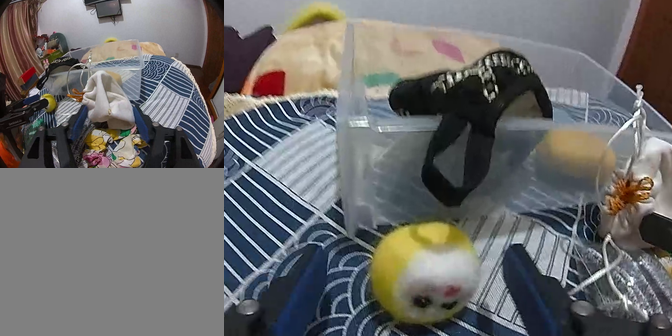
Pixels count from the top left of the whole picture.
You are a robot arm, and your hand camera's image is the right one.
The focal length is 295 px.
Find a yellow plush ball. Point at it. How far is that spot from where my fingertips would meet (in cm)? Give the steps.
Where the fingertips would meet: pixel (414, 249), depth ~ 13.1 cm
Yellow plush ball: pixel (426, 273), depth ~ 10.7 cm
Forward = object depth - fingertip depth = 10.7 - 13.1 = -2.4 cm
Right of the fingertips ~ 0.5 cm
Down from the fingertips ~ 0.3 cm
Distance = sqrt(forward**2 + right**2 + down**2) = sqrt((-2.4)**2 + 0.5**2 + 0.3**2) = 2.5 cm
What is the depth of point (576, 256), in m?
0.16
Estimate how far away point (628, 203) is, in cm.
13.8
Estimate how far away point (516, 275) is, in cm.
9.9
